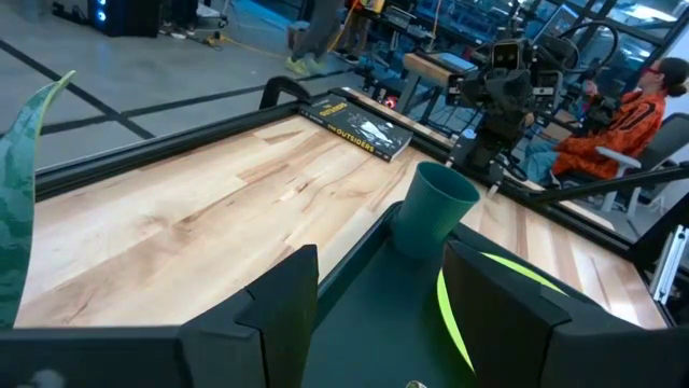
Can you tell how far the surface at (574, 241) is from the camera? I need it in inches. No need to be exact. 27 in
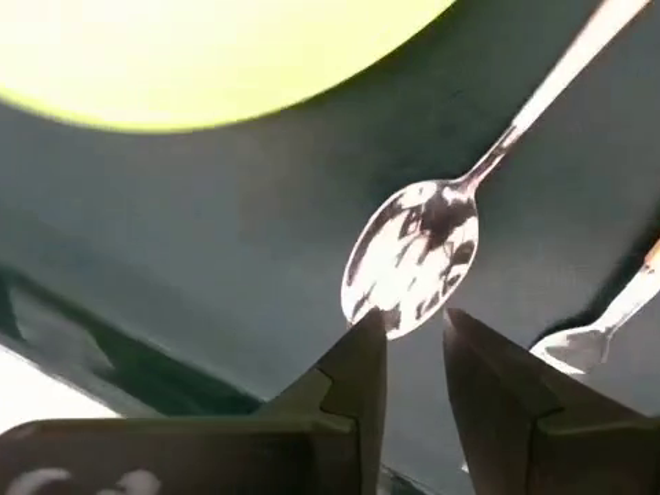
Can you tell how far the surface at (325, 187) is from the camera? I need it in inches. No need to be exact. 6 in
